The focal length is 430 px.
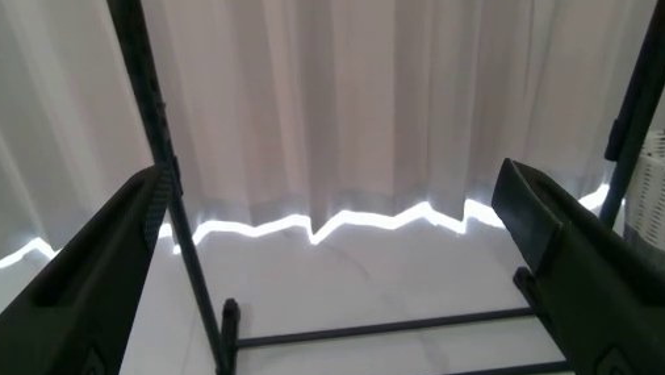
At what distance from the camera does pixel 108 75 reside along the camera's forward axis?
98.2cm

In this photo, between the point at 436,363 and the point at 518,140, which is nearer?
the point at 436,363

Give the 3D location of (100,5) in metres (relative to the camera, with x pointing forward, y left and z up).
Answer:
(0.897, 0.512, 0.401)

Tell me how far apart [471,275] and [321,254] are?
15.29 inches

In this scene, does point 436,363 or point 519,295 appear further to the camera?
point 519,295

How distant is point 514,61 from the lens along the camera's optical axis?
1.113m

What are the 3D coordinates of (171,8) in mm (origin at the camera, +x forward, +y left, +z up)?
(951, 371, 412)

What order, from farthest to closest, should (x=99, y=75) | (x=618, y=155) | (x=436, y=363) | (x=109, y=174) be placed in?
(x=109, y=174)
(x=99, y=75)
(x=436, y=363)
(x=618, y=155)

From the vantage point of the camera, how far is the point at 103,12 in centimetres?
90.6

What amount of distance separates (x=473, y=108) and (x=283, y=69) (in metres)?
0.504

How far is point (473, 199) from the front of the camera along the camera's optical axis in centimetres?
131.1

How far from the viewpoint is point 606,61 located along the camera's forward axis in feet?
3.758

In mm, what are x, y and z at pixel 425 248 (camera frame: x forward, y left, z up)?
(1191, -251, -167)

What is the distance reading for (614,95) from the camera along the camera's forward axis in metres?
1.199

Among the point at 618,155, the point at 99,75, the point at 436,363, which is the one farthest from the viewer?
the point at 99,75

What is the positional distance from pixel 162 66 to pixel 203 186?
0.358 metres

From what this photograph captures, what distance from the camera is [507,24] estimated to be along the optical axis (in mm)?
1066

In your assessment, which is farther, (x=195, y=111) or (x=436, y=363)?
(x=195, y=111)

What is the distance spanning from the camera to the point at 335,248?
3.936ft

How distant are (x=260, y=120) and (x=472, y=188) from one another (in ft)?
2.141

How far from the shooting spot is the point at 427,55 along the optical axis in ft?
3.599

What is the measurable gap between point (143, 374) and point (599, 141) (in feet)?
4.360

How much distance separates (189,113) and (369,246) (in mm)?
607
